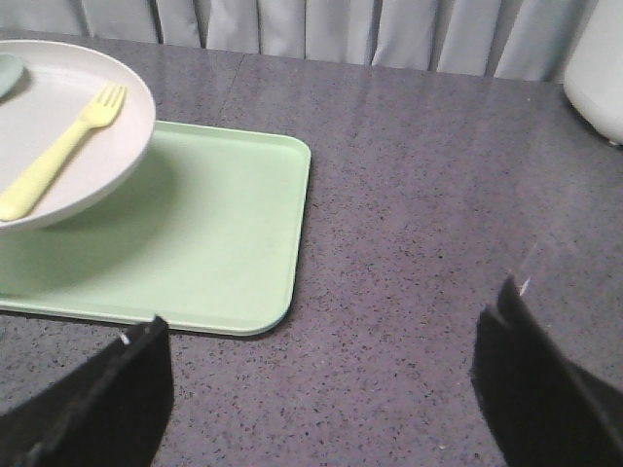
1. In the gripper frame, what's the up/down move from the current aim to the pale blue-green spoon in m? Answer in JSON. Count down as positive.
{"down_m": -0.048}
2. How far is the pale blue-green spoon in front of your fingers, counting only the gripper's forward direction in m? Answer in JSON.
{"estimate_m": 0.342}
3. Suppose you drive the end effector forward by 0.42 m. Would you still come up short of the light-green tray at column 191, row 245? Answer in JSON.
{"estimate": false}
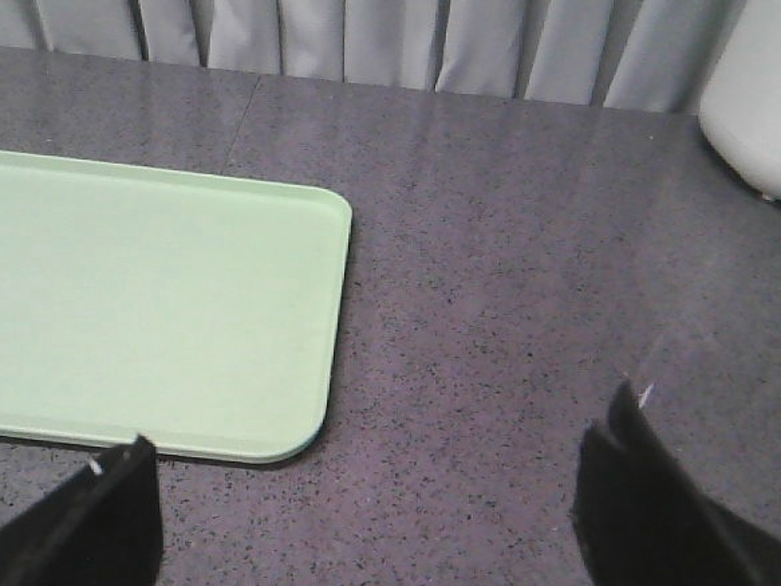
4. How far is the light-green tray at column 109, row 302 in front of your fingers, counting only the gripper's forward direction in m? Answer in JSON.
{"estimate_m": 0.295}
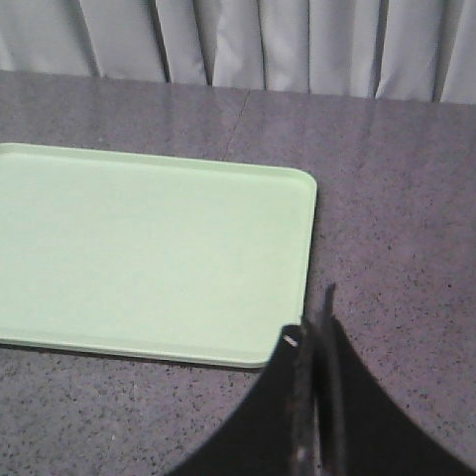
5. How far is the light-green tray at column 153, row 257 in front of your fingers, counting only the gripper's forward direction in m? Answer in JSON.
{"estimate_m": 0.294}
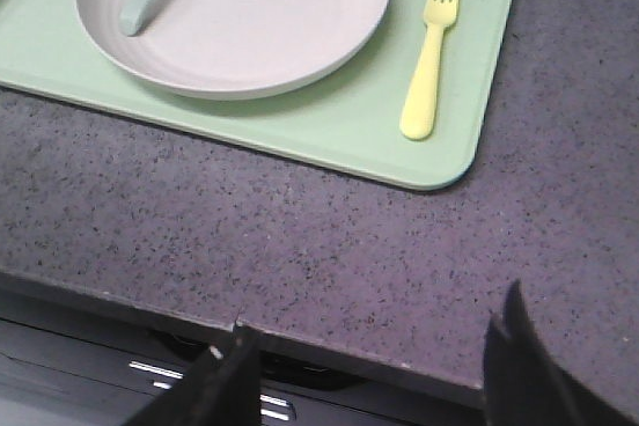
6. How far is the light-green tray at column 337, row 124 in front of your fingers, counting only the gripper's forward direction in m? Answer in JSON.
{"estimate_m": 0.283}
